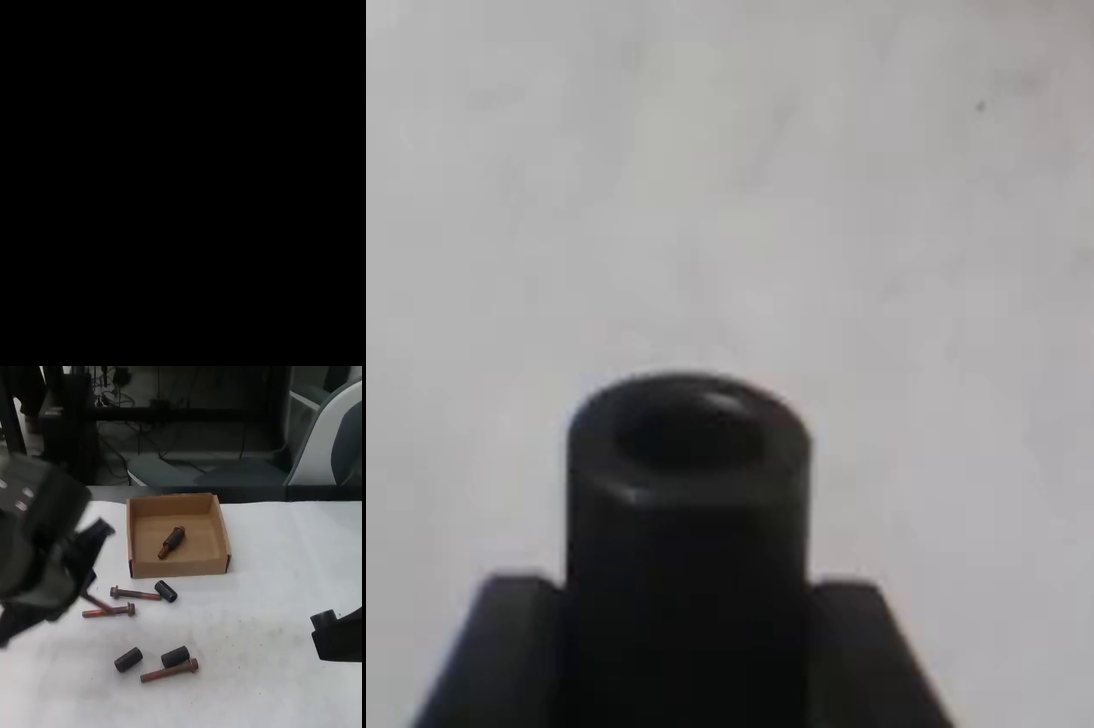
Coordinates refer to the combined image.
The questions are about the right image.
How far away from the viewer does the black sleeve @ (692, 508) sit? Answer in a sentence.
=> The estimated depth of the black sleeve @ (692, 508) from the camera is 10.0 cm.
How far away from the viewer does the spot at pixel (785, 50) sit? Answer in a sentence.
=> The estimated depth of the spot at pixel (785, 50) from the camera is 35.5 cm.
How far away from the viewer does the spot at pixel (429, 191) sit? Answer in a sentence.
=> The estimated depth of the spot at pixel (429, 191) from the camera is 39.8 cm.
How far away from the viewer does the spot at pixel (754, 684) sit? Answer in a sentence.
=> The estimated depth of the spot at pixel (754, 684) from the camera is 10.4 cm.
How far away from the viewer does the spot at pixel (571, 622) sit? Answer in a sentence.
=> The estimated depth of the spot at pixel (571, 622) from the camera is 10.7 cm.
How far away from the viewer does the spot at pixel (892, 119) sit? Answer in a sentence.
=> The estimated depth of the spot at pixel (892, 119) from the camera is 34.2 cm.
